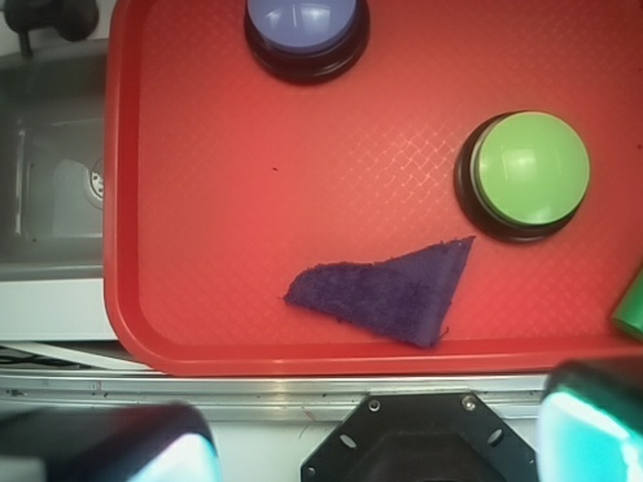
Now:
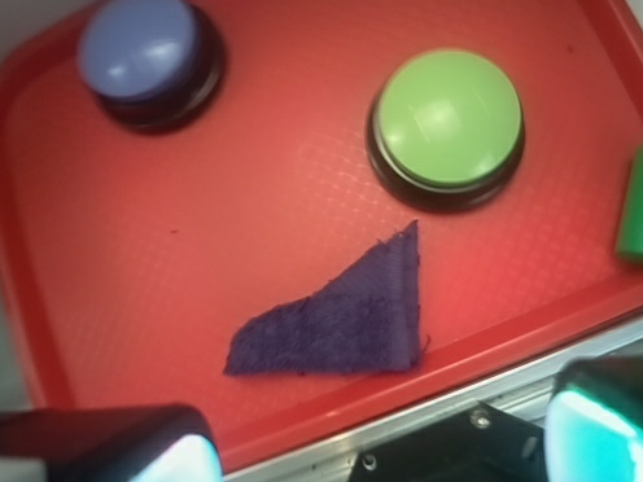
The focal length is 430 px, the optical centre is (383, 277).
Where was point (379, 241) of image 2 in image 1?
[441, 242]
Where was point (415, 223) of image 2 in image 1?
[472, 238]
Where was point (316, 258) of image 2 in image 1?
[384, 235]
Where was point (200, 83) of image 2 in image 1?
[341, 55]
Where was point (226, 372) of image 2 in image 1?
[284, 298]
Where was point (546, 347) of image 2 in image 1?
[531, 369]
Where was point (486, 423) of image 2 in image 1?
[472, 407]
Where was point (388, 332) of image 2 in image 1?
[420, 314]
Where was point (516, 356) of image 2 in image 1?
[509, 367]
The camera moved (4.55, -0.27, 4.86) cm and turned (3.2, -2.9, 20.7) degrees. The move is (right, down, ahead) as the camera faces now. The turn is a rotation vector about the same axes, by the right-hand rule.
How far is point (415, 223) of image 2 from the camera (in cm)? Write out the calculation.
Match in image 1: (472, 238)
Lens distortion: small
With the camera's turn undone = (472, 238) rotated by (-3.2, 2.9, -20.7) degrees = (478, 228)
Disparity in x = 478 - 415 = 63 px
Pixels from centre = 478 - 383 = 95 px
Depth = (focal length * move right - pixels from centre * move ahead) / disparity = (430 * 4.55 - 95 * 4.86) / 63 = (1956.5 - 461.7) / 63 = 1494.8 / 63 = 23.7 cm
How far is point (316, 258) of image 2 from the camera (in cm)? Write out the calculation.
Match in image 1: (384, 235)
Lens distortion: small
With the camera's turn undone = (384, 235) rotated by (-3.2, 2.9, -20.7) degrees = (395, 257)
Disparity in x = 395 - 316 = 79 px
Pixels from centre = 395 - 383 = 12 px
Depth = (focal length * move right - pixels from centre * move ahead) / disparity = (430 * 4.55 - 12 * 4.86) / 79 = (1956.5 - 58.32) / 79 = 1898.18 / 79 = 24.0 cm
